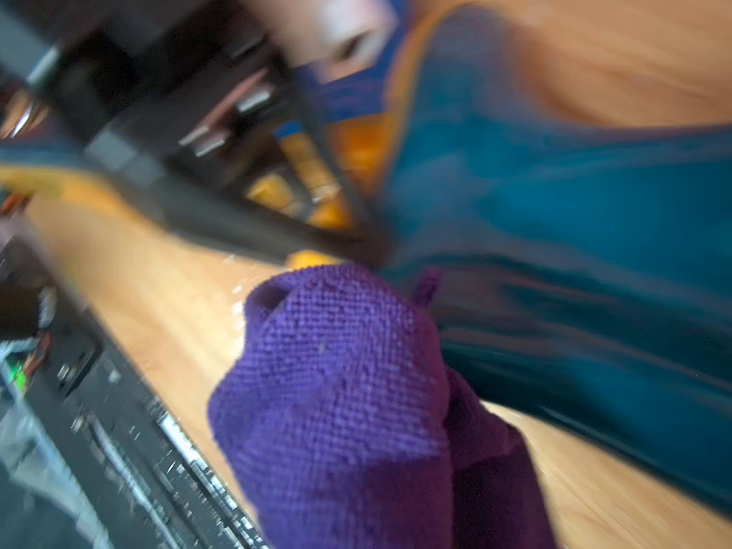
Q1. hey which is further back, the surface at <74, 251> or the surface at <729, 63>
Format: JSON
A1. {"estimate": "surface at <74, 251>"}

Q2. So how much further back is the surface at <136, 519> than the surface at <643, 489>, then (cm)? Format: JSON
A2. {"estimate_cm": 10.1}

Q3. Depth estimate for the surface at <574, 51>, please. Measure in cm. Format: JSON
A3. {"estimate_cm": 24.2}

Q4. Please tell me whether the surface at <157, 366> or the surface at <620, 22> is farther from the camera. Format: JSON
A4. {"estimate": "surface at <157, 366>"}

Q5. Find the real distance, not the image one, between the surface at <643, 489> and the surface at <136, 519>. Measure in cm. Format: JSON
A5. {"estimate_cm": 41.4}

